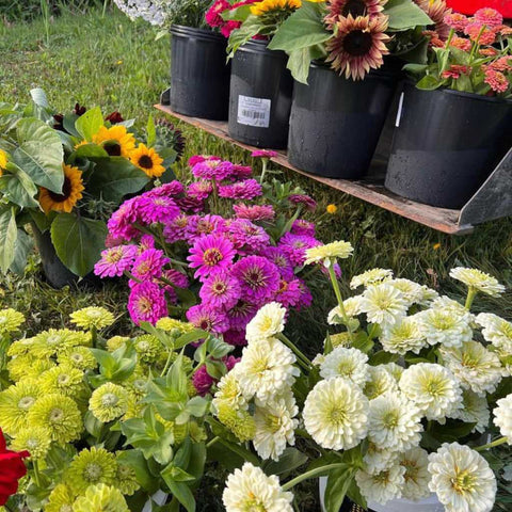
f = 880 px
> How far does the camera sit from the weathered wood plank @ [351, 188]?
199.8 centimetres
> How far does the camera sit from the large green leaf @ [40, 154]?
172.1 centimetres
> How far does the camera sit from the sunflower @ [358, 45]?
182.7 centimetres
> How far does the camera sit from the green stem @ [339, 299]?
133.3 centimetres
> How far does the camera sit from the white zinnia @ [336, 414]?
117.5 centimetres
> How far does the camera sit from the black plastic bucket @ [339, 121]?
195.5 centimetres
